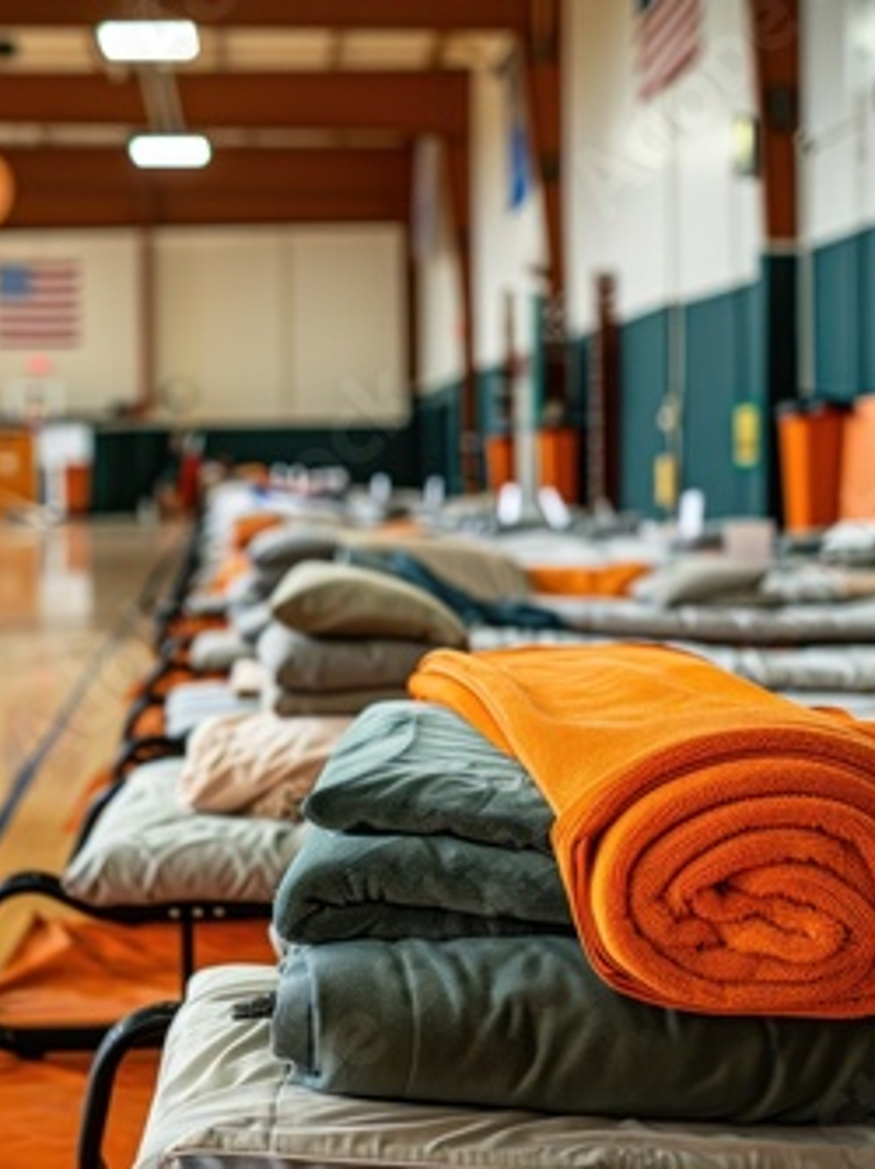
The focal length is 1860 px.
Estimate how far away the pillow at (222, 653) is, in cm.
526.8
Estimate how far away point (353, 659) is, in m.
3.393
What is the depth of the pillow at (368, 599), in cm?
347.1
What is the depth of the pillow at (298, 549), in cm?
541.0
